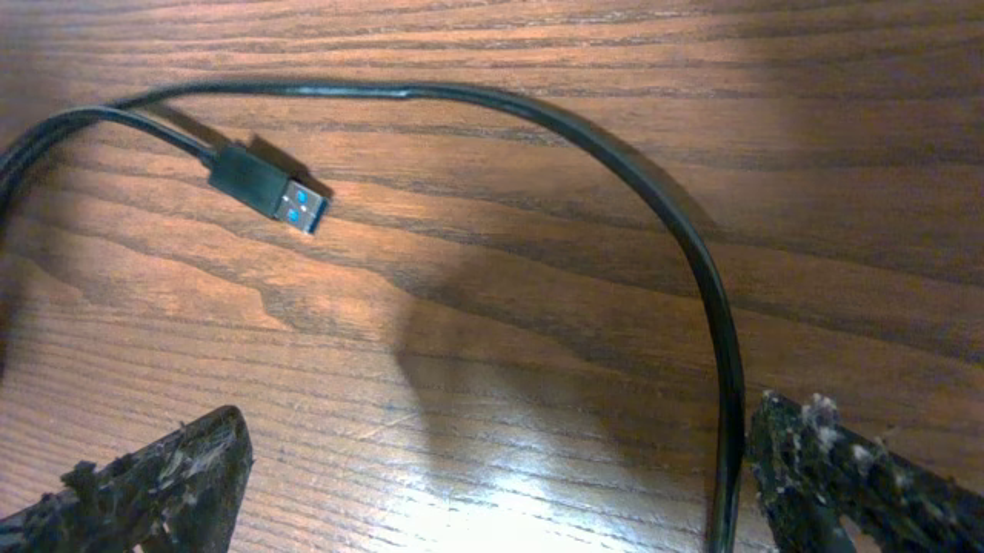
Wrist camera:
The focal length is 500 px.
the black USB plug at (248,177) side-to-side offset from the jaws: left by 3.0 in
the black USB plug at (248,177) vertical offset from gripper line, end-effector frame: up by 1.3 in
